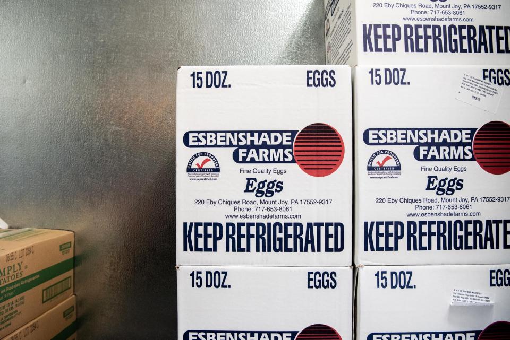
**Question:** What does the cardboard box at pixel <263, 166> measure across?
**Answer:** roughly 30.5 centimetres

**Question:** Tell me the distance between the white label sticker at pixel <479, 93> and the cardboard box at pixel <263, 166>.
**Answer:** roughly 39.4 centimetres

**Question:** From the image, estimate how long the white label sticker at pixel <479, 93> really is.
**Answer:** roughly 7.4 centimetres

